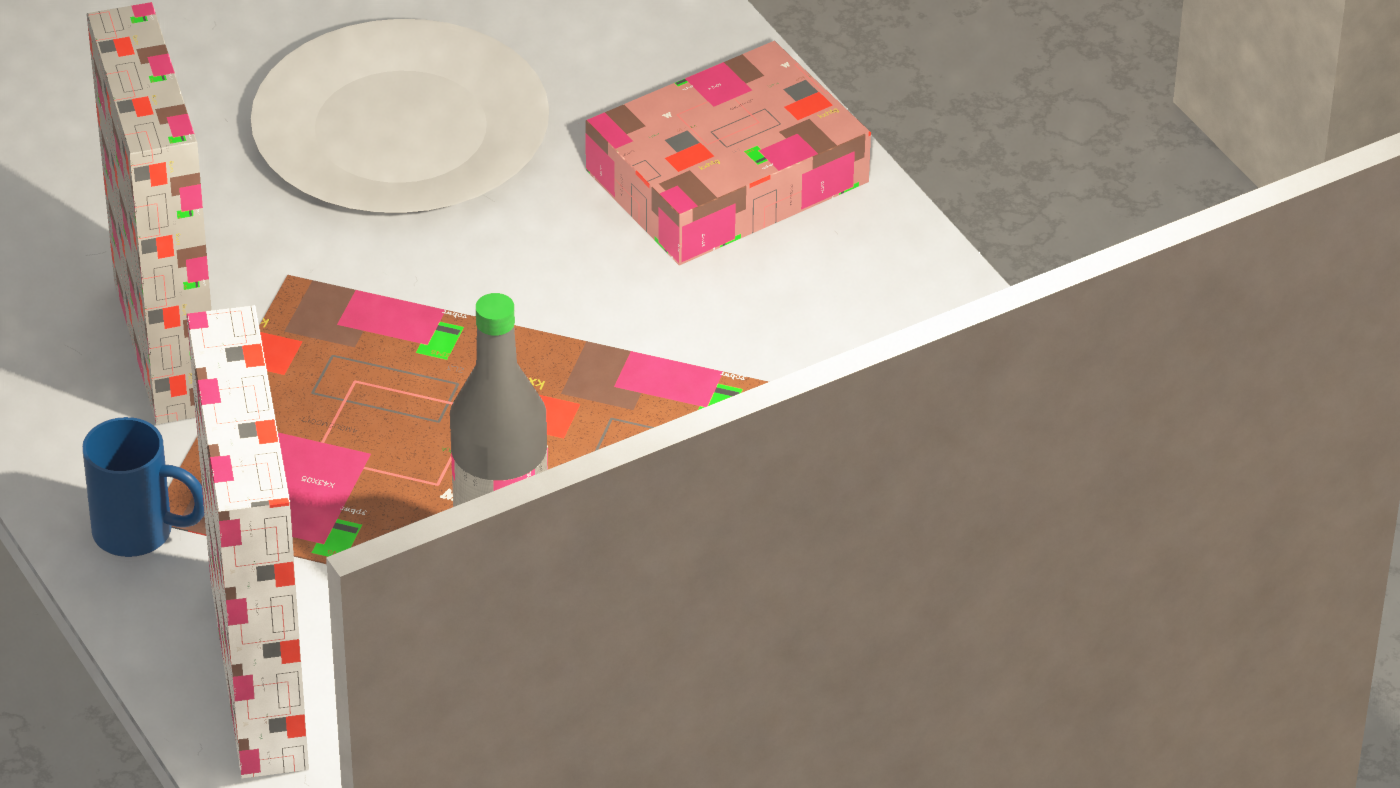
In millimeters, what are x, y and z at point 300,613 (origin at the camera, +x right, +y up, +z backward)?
(-321, -177, -3868)

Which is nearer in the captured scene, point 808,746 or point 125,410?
point 808,746

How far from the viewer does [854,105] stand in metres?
5.552

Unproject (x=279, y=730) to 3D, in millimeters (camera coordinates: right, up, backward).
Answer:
(-324, -260, -3709)

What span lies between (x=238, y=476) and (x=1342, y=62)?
198.8 centimetres

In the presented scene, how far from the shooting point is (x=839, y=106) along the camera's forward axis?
4234 millimetres

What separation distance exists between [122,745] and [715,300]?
3.308 ft

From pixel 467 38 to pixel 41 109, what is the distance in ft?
1.277

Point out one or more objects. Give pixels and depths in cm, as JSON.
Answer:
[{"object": "mug", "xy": [132, 487], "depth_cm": 385.6}]

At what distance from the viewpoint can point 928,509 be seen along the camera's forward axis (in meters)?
3.403

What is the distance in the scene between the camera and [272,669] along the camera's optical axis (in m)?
3.661

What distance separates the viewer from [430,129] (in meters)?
4.292

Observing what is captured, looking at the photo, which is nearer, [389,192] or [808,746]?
[808,746]

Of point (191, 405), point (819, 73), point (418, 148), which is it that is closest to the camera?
point (191, 405)

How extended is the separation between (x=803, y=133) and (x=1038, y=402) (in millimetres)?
861

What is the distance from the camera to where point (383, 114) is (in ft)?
14.130

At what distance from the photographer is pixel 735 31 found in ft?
14.439

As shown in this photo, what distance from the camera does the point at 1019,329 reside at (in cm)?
332.8
